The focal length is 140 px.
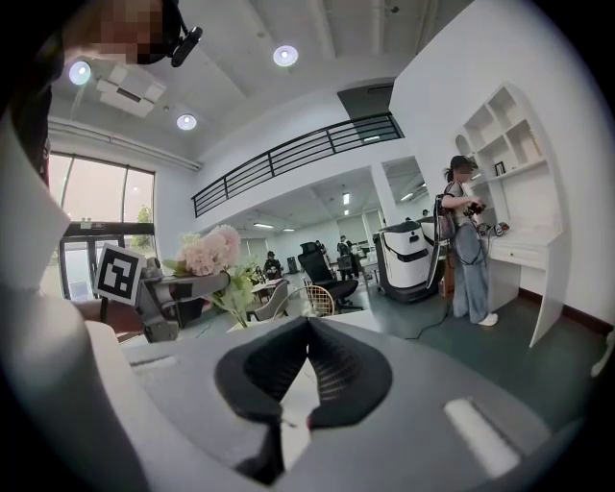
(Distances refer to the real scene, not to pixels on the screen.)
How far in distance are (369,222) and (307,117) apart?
545.9cm

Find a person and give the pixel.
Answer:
(466, 240)

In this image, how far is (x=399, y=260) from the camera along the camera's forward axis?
1783 mm

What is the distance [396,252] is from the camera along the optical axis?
1.804 m

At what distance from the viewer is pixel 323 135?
3.081m

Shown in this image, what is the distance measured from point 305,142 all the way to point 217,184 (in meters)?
2.926

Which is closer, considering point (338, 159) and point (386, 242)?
point (386, 242)

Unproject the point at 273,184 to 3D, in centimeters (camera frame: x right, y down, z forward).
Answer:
(-82.4, -146.4, 326.3)

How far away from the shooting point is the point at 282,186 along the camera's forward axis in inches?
126.36

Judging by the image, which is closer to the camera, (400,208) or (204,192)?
(204,192)

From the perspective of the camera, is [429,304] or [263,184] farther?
[263,184]

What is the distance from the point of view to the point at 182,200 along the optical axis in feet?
12.584

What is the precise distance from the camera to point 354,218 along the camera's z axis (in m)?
7.080

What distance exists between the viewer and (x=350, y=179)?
11.952 feet

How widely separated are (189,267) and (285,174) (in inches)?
136.77

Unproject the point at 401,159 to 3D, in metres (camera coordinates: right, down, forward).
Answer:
(1.987, -1.842, 2.515)

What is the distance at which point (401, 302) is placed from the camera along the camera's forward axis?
70.83 inches

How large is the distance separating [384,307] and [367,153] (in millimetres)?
2985
